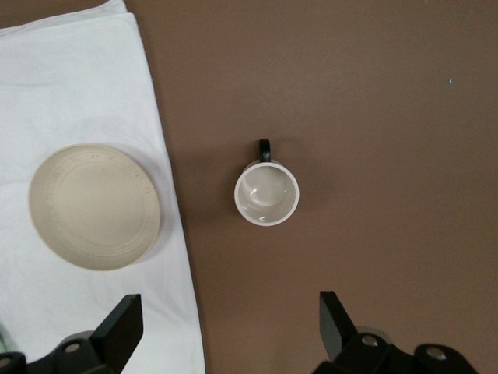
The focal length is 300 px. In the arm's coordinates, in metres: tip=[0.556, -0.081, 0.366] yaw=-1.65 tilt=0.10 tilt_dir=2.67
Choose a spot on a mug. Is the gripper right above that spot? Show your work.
Mug: pixel (268, 194)
Going straight down, the gripper lands at: (250, 178)
Error right in the picture ≈ 0.030 m
Error up in the picture ≈ -0.029 m
Picture right, in the arm's axes = (cos(yaw), sin(yaw)) = (cos(-1.65), sin(-1.65)) = (-0.079, -0.997)
Picture up, in the arm's axes = (-sin(yaw), cos(yaw)) = (0.997, -0.079)
Move = error right · picture right + error up · picture up = 0.030 · (-0.079, -0.997) + (-0.029) · (0.997, -0.079) = (-0.031, -0.028) m
Target = tip + move = (0.556, -0.081) + (-0.031, -0.028) = (0.525, -0.109) m
Length of the move = √((-0.031)² + (-0.028)²) = 0.042 m
Lined up (within 0.02 m)? 0.042 ≥ 0.02, so no
